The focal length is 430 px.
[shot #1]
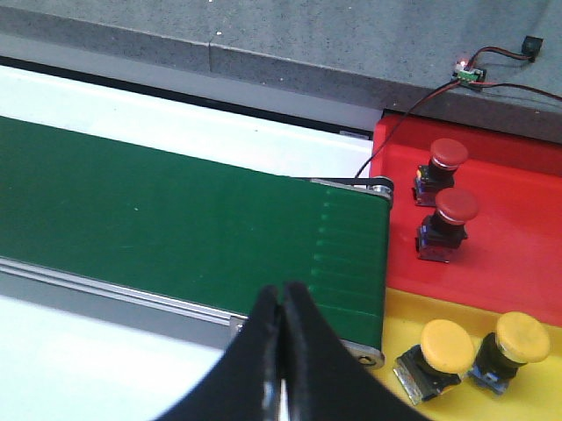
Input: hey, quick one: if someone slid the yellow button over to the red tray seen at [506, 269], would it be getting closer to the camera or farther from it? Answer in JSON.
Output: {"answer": "farther"}
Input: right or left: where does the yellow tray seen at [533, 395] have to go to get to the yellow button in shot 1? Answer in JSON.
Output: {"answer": "left"}
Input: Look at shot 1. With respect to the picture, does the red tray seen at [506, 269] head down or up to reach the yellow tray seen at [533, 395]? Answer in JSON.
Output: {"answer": "down"}
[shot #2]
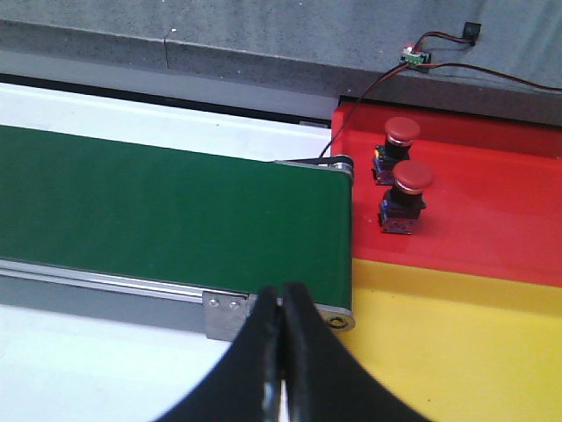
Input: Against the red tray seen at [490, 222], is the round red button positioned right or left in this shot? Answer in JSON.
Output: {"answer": "left"}
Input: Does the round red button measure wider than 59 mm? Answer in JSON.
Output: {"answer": false}
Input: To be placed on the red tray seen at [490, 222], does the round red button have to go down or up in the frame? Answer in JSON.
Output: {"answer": "down"}
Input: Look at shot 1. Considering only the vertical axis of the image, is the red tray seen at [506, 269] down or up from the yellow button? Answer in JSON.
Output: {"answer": "up"}
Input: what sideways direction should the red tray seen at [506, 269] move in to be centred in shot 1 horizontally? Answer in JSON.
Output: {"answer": "left"}
